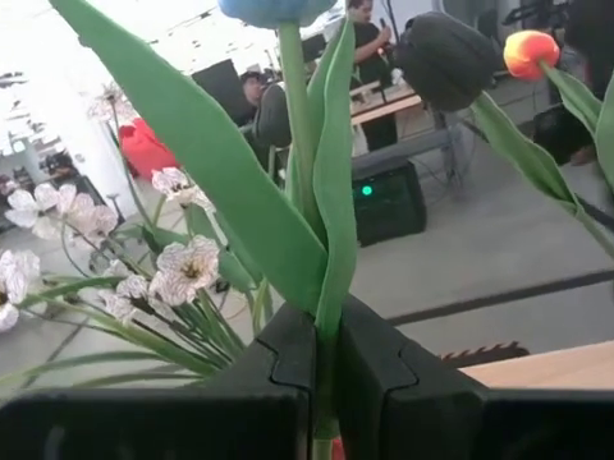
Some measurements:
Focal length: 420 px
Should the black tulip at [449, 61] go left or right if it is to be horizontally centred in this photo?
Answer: Left.
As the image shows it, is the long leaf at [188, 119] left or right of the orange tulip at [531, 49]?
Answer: Left.
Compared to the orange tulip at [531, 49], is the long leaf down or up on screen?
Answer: Down.
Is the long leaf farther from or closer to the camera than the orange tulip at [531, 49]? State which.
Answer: Closer.
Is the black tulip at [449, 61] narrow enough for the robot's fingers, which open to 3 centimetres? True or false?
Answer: False.
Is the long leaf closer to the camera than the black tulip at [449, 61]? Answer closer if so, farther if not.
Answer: Closer.
